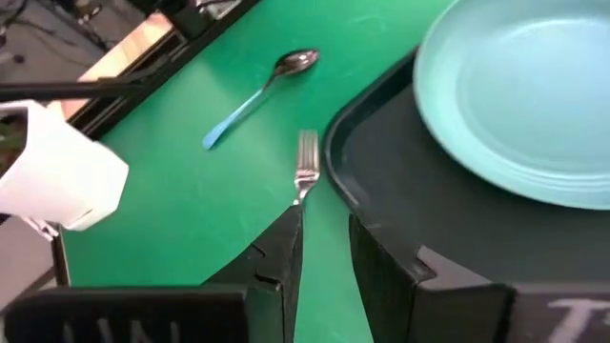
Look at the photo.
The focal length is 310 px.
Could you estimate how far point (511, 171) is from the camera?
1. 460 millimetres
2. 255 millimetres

2

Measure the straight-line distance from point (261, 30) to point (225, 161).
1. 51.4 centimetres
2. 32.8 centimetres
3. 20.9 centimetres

3

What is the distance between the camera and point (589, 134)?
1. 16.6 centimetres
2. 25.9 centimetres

2

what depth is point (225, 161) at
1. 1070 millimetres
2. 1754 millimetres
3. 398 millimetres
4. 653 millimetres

3

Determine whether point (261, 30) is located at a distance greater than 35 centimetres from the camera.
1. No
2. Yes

2

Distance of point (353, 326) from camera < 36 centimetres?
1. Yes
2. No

1

